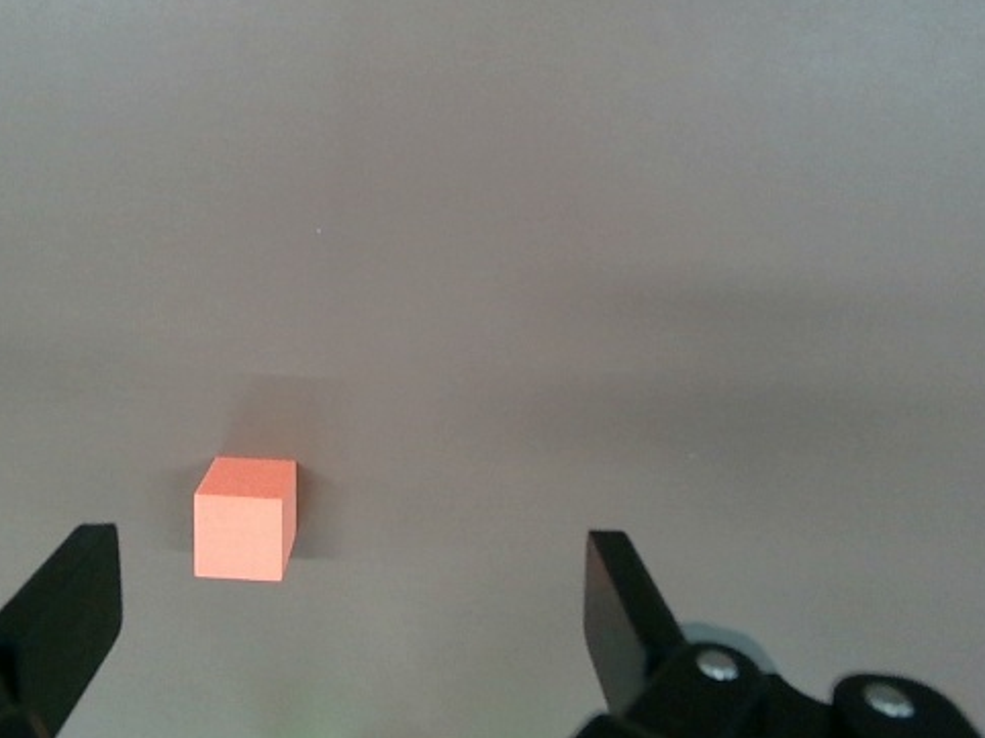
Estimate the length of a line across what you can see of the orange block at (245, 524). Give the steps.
Physical size ≈ 8.3 cm
Edges: (245, 458), (245, 579)
Size in pixels = 579 - 458 = 121 px
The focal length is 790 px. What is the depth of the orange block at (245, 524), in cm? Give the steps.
Distance = focal length · physical size / size in pixels = 790 · 8.3 / 121 = 54.2 cm
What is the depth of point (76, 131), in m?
0.54
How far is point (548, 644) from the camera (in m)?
0.62
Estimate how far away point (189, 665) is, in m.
0.63
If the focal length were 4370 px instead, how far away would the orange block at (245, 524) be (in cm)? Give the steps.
Distance = focal length · physical size / size in pixels = 4370 · 8.3 / 121 = 299.8 cm
